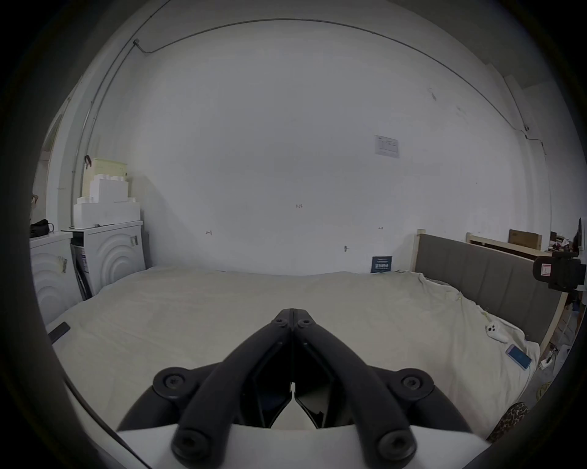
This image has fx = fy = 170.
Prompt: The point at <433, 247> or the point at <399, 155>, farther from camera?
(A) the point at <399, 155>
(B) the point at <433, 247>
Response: A

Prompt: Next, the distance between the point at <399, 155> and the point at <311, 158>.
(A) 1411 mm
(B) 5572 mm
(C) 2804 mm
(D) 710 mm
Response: D

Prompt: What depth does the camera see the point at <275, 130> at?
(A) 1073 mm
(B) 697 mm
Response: A

